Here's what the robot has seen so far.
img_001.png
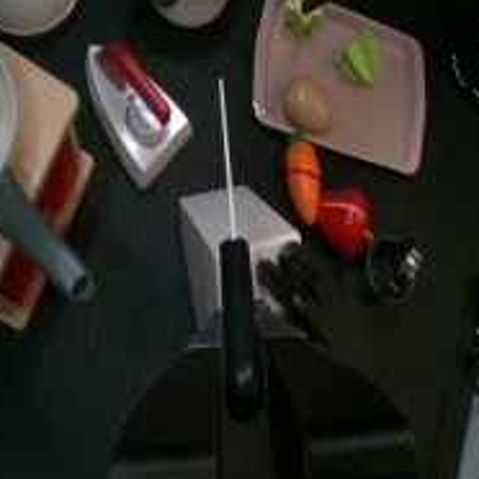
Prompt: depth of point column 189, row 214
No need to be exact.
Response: 372 mm

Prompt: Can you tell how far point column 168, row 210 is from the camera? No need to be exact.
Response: 429 mm

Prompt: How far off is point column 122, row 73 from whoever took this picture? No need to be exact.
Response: 399 mm

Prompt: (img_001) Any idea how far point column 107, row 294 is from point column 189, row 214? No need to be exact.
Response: 108 mm

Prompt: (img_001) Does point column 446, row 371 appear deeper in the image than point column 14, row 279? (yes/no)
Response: yes

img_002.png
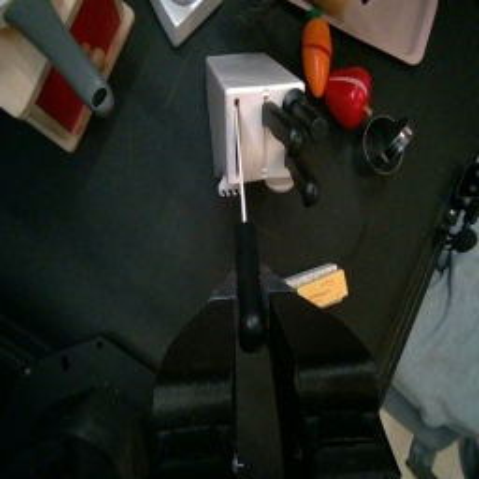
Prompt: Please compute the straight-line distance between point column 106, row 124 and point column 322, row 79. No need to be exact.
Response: 269 mm

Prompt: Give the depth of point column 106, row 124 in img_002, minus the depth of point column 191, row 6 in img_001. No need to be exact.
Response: -97 mm

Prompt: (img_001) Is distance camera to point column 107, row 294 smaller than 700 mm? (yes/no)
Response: yes

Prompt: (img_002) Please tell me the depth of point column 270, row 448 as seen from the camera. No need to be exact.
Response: 388 mm

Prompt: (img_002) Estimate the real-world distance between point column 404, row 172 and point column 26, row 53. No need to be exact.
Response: 447 mm

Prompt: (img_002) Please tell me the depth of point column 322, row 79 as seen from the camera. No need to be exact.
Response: 366 mm

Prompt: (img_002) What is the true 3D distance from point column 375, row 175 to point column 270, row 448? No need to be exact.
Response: 305 mm

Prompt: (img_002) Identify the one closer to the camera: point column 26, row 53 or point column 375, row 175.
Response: point column 26, row 53

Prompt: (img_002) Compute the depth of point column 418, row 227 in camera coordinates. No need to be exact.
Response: 418 mm

